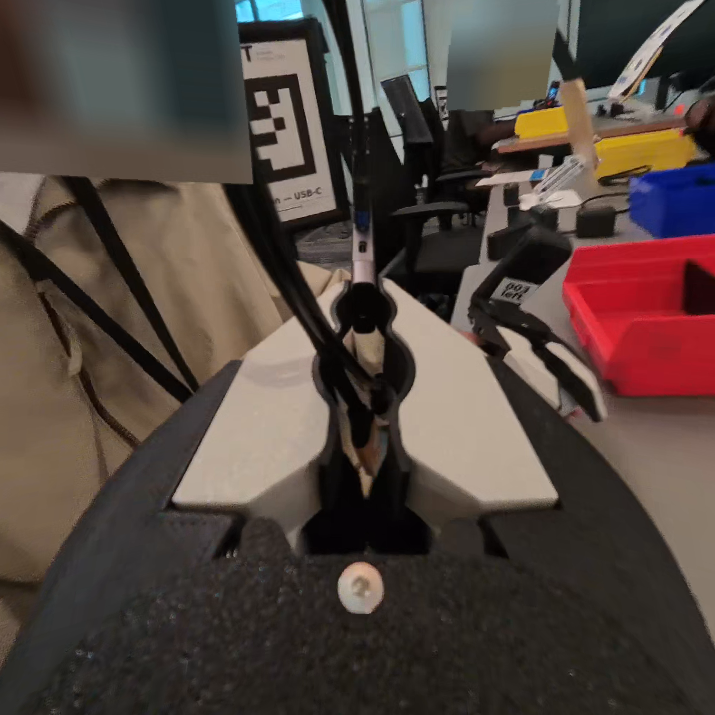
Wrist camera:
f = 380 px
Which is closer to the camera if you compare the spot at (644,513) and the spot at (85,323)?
the spot at (644,513)
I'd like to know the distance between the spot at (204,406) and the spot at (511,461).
63mm
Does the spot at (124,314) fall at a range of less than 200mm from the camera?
no
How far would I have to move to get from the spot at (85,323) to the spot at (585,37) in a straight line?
3995mm
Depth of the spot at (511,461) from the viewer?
71mm
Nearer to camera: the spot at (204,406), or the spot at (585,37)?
the spot at (204,406)
